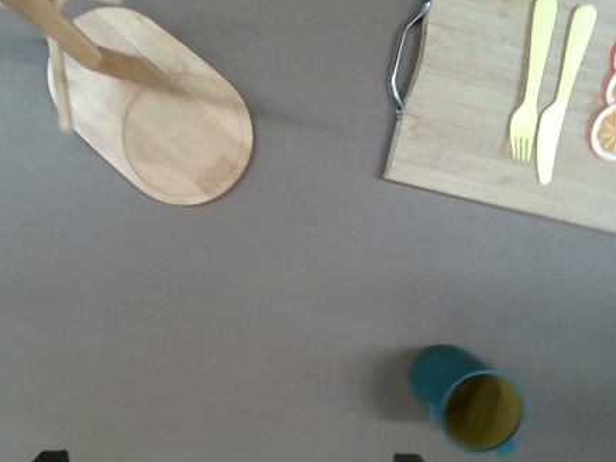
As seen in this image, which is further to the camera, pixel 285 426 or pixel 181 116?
pixel 285 426

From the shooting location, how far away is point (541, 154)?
0.581 metres

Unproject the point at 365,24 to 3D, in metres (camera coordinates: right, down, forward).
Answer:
(0.056, -0.205, 0.570)

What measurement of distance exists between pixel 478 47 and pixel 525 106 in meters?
0.075

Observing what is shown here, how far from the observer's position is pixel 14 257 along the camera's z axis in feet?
1.777

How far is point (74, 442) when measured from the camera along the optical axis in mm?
561

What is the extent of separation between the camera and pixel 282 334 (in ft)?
1.905

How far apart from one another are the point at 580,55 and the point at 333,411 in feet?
1.455

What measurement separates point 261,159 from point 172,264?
142mm

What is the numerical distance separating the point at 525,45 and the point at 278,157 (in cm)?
26.7

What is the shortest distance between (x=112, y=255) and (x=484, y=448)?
415 millimetres

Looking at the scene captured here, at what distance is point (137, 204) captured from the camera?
55.4 cm

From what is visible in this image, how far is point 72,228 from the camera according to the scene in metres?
0.547

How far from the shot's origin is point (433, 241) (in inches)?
23.38

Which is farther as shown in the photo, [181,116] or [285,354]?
[285,354]

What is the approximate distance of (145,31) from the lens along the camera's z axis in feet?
1.753

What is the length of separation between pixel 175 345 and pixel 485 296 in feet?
1.114

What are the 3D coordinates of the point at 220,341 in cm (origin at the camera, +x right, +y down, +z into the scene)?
(-9.4, 11.9, 57.3)

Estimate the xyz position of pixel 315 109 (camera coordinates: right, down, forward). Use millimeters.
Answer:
(6, -123, 569)

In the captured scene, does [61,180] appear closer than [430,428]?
Yes

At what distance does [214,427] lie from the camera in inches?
22.77
